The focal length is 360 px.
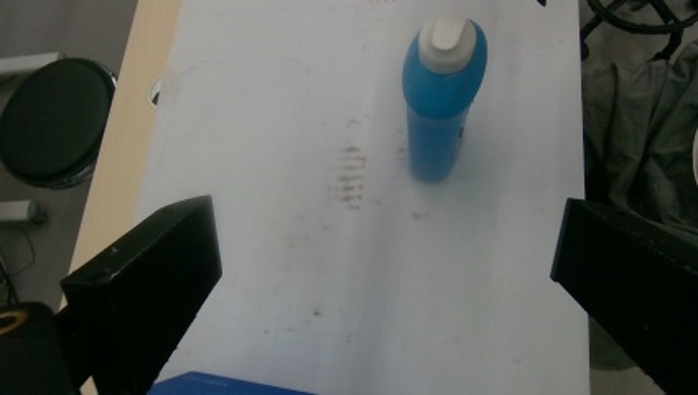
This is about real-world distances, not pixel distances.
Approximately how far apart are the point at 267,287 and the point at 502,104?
325 mm

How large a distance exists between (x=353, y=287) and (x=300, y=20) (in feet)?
1.111

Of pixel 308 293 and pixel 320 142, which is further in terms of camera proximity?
pixel 320 142

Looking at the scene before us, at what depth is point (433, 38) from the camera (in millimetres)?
199

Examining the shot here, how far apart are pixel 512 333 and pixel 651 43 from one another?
118.2 cm

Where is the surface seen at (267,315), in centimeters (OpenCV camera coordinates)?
(-8.8, 12.6, 38.2)

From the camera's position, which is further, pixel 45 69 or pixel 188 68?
pixel 45 69

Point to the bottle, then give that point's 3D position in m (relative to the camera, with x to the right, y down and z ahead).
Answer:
(440, 99), at (0.057, -0.062, 0.225)

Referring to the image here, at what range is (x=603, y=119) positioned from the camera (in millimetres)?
481

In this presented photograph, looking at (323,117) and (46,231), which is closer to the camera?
(323,117)

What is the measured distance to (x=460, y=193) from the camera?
1.229 feet

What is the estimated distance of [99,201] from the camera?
47.5 centimetres

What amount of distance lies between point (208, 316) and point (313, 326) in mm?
121

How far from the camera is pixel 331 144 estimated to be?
0.413 meters

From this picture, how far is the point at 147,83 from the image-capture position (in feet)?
1.669

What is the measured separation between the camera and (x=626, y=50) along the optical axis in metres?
1.059

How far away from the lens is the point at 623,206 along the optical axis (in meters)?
0.456

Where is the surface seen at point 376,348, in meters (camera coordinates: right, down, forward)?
(0.027, 0.149, 0.355)
